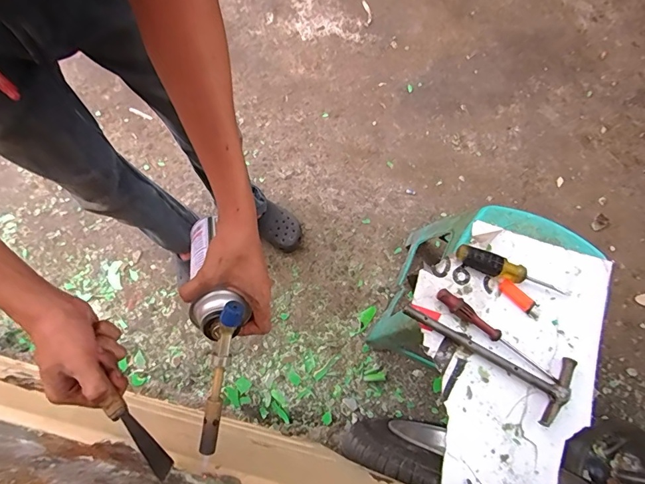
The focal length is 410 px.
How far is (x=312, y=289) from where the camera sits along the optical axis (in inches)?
43.75

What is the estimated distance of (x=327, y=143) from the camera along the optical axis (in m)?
1.22

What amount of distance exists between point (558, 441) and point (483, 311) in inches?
7.80

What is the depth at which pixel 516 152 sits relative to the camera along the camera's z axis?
1206mm

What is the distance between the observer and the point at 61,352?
0.37m

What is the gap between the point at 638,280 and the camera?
1.10 metres

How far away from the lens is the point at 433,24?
1.34 m

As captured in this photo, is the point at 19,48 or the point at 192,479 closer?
the point at 192,479

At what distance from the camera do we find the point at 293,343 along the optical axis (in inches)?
42.10

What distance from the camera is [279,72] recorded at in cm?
128.3

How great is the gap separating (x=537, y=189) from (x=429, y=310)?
76.3 cm

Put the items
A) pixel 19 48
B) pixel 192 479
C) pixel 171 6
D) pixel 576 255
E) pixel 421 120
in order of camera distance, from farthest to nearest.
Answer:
1. pixel 421 120
2. pixel 576 255
3. pixel 19 48
4. pixel 192 479
5. pixel 171 6

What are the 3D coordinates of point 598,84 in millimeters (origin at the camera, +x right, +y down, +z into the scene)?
(860, -490, 1268)

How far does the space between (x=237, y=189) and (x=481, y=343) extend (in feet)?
1.44

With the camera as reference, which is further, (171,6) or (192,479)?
(192,479)

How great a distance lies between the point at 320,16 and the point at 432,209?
2.411 ft

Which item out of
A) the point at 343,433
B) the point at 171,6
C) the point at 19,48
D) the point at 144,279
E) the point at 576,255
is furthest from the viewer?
the point at 144,279

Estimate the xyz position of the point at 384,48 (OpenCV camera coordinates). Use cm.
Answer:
(20.0, -62.0, 130.2)

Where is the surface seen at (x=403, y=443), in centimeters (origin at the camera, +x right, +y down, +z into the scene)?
(13.6, 33.9, 68.2)

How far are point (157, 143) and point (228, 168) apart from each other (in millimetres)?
957

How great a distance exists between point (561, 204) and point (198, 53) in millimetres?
1128

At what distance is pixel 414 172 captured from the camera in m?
1.20
